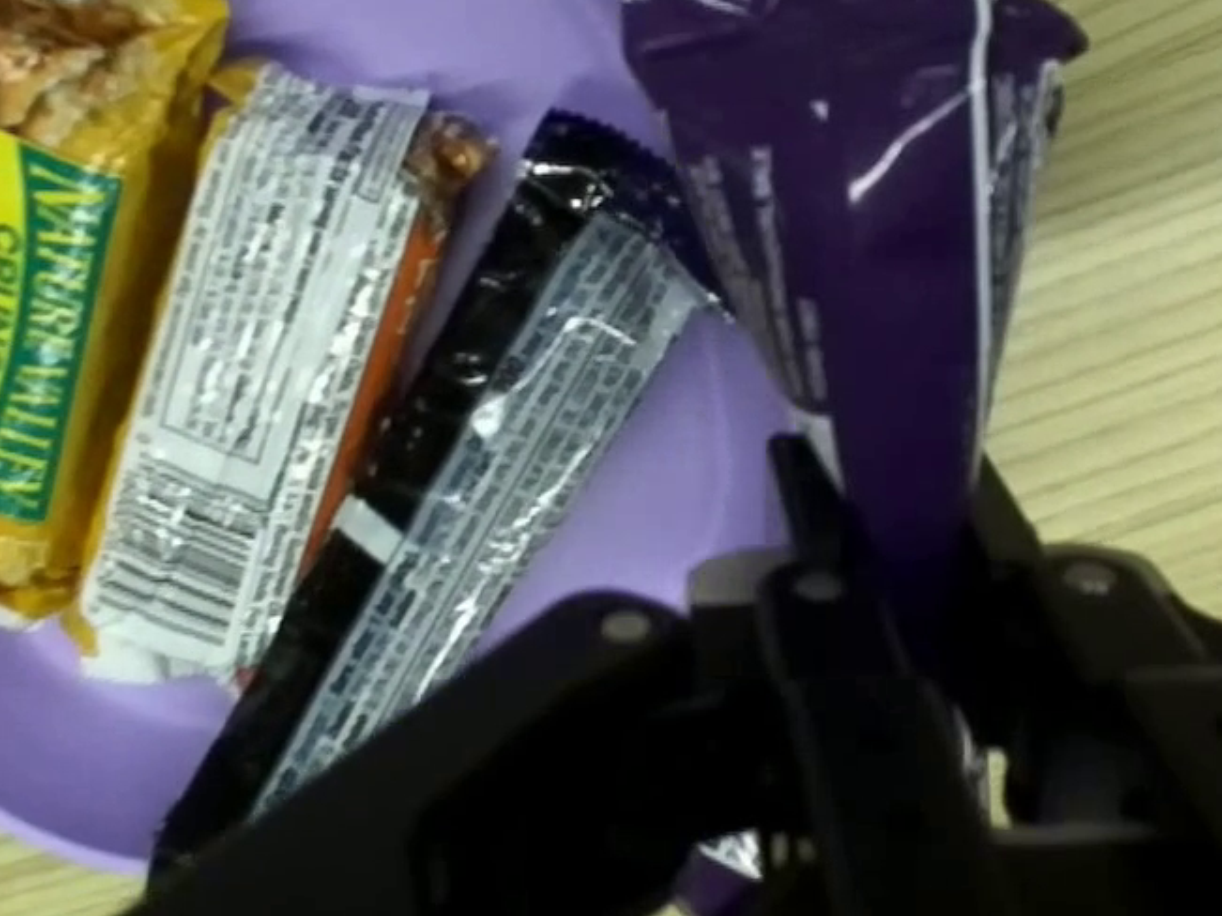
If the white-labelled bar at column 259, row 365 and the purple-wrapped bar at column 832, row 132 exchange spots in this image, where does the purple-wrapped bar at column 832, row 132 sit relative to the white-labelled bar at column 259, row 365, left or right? left
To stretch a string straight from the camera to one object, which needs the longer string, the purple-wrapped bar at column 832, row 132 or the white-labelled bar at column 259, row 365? the white-labelled bar
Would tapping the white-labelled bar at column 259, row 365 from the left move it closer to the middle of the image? yes
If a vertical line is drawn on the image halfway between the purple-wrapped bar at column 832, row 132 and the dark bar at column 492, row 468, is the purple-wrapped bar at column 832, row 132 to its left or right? right
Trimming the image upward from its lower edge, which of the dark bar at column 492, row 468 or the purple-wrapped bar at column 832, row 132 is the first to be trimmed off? the dark bar
